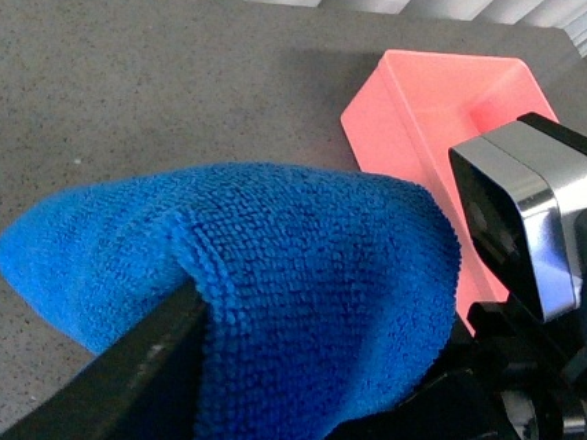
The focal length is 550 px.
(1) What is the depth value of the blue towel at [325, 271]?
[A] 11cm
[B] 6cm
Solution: A
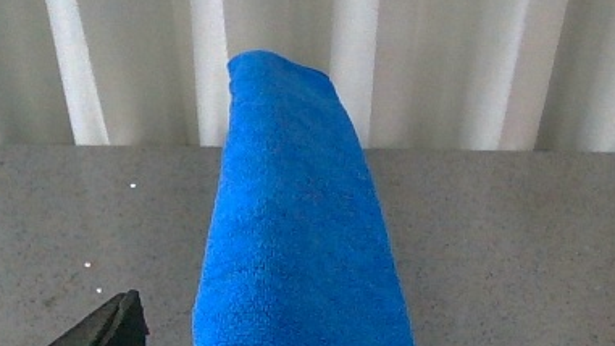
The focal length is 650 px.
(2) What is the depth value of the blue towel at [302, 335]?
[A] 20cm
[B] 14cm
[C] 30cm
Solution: C
